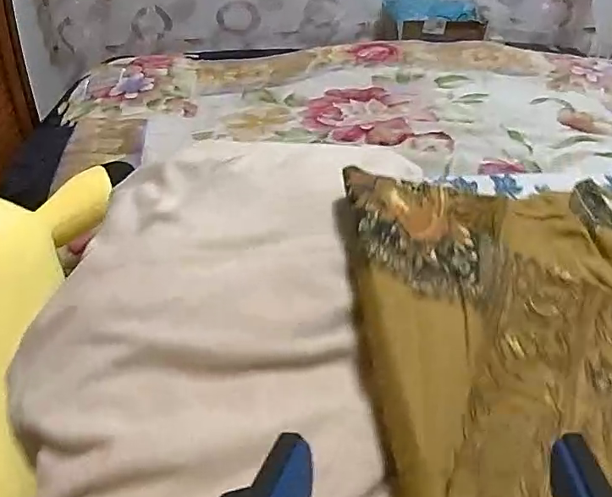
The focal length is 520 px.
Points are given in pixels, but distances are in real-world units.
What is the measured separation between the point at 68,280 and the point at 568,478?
21.0 cm

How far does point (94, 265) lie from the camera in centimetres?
21.5

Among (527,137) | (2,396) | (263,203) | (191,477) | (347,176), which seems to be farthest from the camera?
(527,137)

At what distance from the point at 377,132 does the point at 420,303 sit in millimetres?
806

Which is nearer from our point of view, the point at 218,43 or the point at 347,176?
the point at 347,176

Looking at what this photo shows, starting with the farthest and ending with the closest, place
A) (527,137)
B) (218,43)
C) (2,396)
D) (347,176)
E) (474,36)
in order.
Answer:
1. (218,43)
2. (474,36)
3. (527,137)
4. (2,396)
5. (347,176)

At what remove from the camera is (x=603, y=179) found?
299 millimetres

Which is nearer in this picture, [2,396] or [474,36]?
[2,396]

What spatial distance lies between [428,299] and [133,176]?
212 millimetres

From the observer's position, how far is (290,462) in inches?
4.08

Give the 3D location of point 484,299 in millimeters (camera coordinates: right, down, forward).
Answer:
(67, 19, 189)

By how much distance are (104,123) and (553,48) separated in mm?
1742

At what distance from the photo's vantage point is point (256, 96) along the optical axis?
1.094 metres

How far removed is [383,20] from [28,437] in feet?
6.395

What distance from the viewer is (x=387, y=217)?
0.638 feet

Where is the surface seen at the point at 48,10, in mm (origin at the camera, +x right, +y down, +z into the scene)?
(-1055, -942, 1725)

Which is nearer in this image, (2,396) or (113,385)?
(113,385)

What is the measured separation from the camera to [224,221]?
8.85 inches

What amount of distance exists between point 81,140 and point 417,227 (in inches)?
35.18

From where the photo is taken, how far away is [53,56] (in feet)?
6.052

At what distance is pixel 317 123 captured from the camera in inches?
38.55

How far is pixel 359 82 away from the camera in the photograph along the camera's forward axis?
3.672 ft

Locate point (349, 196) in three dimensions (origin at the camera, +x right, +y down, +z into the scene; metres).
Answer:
(0.016, -0.020, 0.197)
